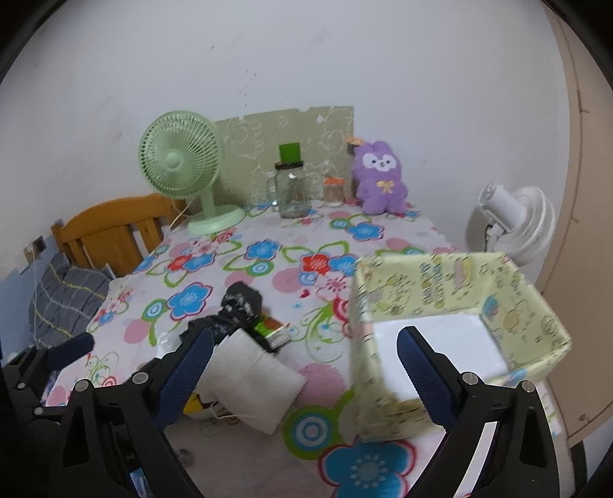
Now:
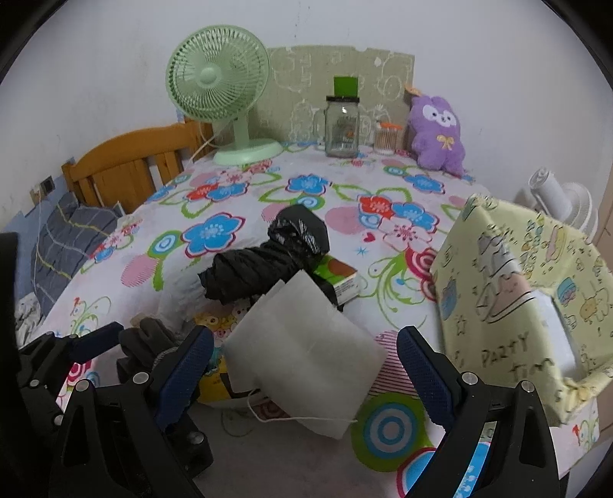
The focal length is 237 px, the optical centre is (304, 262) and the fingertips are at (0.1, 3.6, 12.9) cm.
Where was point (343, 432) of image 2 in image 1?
[273, 430]
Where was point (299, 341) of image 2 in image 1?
[237, 371]
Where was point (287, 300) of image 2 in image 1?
[230, 347]
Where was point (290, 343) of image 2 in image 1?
[231, 372]
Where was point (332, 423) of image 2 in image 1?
[263, 422]
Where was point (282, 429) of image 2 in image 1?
[238, 431]
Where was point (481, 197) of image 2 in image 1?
[365, 259]
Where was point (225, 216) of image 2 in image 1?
[197, 285]
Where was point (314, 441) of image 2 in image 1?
[259, 438]
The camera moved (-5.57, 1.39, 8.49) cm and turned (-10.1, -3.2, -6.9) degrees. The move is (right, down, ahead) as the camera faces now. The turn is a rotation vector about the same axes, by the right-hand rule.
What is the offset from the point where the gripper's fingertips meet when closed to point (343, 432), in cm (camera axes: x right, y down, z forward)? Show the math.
In image 1: (273, 430)
Lens distortion: too large to triangulate
Depth ≈ 11.2 cm
Right of the camera ≈ 2.3 cm
Down from the camera ≈ 10.1 cm
From the fingertips = (right, down, depth) − fingertips = (2.3, 10.1, 11.2) − (0.1, 3.6, 12.9) = (2.2, 6.5, -1.7) cm
Between the fingers? no
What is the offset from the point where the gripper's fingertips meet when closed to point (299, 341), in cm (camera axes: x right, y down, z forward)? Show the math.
In image 1: (237, 371)
Lens distortion: too large to triangulate
Depth ≈ 12.2 cm
Right of the camera ≈ -0.3 cm
Down from the camera ≈ 4.3 cm
From the fingertips = (right, down, depth) − fingertips = (-0.3, 4.3, 12.2) − (0.1, 3.6, 12.9) = (-0.4, 0.7, -0.7) cm
Between the fingers? yes
